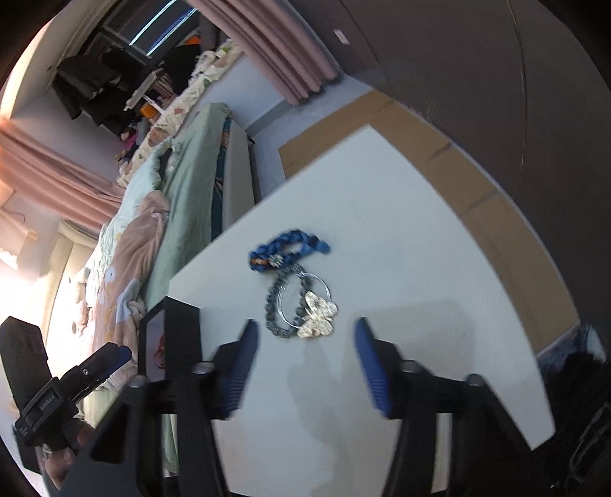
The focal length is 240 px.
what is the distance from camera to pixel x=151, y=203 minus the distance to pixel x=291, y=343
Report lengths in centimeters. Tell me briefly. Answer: Pixel x=151, y=203 sits 40.9 cm further back.
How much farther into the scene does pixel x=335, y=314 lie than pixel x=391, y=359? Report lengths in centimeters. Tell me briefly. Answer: Close to 11.8 cm.
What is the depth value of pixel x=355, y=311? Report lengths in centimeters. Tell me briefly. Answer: 18.8 cm from the camera.
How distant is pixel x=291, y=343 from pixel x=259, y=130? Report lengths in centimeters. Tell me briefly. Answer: Close to 177.0 cm.
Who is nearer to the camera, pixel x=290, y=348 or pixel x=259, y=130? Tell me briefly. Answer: Pixel x=290, y=348 is in front.
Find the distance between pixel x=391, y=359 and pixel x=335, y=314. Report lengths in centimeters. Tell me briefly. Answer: Just about 11.8 cm.
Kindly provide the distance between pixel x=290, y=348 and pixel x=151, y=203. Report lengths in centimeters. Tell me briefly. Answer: Around 68.6 cm.
